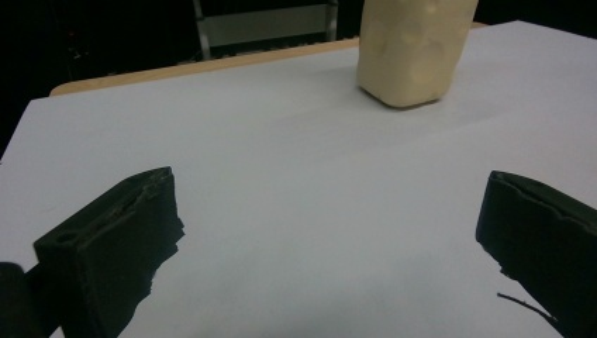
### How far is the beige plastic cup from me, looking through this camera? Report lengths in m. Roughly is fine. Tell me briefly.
The beige plastic cup has a depth from the camera of 0.27 m.

